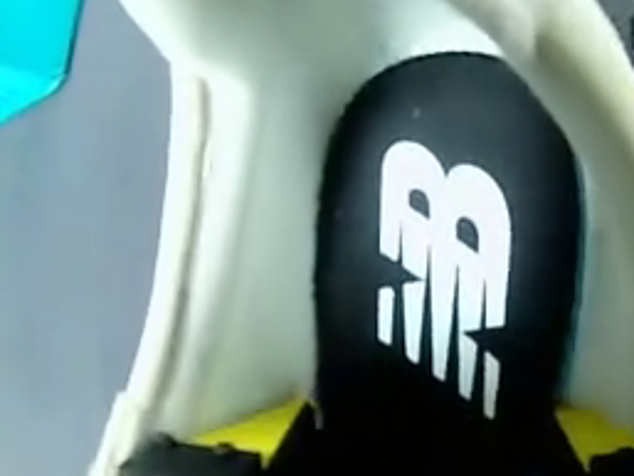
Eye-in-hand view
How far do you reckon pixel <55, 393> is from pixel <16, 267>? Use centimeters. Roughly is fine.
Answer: 8
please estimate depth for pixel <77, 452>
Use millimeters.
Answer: 253
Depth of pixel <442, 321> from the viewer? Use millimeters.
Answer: 105
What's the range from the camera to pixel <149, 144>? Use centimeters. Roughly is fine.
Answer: 22
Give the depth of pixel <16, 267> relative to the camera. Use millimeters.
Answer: 291
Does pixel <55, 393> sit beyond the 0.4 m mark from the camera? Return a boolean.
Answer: False
